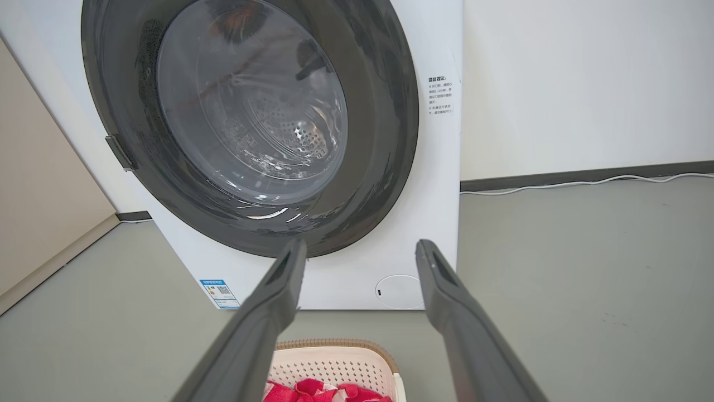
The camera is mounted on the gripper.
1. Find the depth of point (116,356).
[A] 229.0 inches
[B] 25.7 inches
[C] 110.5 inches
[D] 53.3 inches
B
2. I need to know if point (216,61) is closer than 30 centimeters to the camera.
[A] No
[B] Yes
A
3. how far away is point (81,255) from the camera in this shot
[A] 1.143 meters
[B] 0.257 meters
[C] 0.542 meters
A
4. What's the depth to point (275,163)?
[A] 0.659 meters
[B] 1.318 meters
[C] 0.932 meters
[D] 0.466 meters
D
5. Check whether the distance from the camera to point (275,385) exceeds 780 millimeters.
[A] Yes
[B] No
B
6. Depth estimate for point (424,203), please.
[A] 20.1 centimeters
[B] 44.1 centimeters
B
